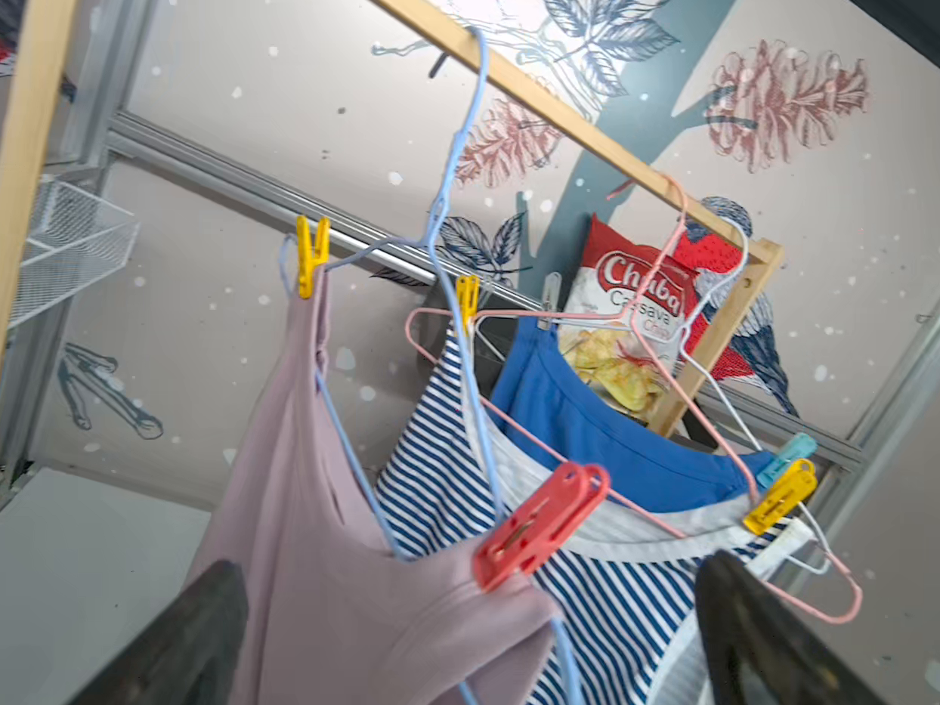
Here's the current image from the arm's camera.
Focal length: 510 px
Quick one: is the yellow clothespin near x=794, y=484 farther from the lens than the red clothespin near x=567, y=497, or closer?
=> Farther.
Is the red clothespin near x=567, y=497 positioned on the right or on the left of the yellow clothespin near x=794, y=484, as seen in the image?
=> Left.
